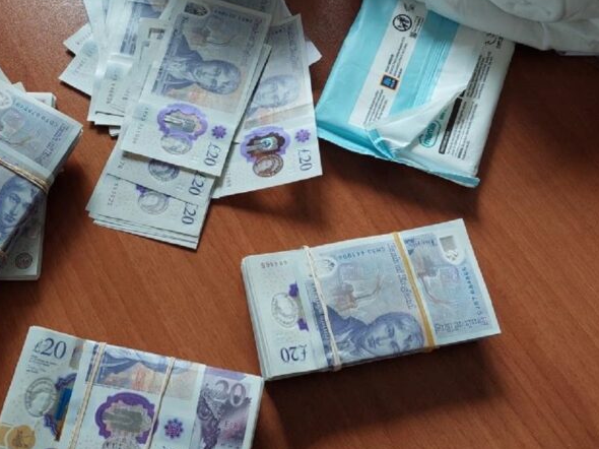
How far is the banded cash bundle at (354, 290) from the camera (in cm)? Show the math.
Opposite edges: (251, 319), (484, 277)
Actual size ≈ 14.7 cm
Apparent size = √((484 - 251)² + (319 - 277)²) = 237 px
Focal length ≈ 640 px
Depth = focal length · actual size / apparent size = 640 · 14.7 / 237 = 39.7 cm
